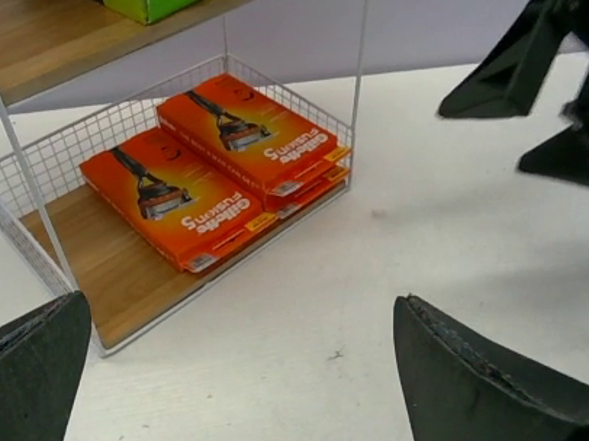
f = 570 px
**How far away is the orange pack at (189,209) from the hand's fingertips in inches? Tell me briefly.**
Distance is 15.4 inches.

